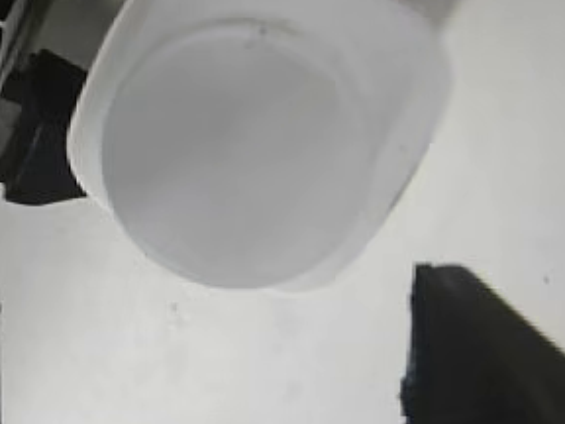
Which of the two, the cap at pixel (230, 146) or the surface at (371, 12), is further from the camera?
surface at (371, 12)
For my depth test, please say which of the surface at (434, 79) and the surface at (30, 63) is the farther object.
surface at (30, 63)
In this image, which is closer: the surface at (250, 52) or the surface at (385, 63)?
surface at (250, 52)
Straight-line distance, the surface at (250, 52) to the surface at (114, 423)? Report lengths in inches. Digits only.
7.8
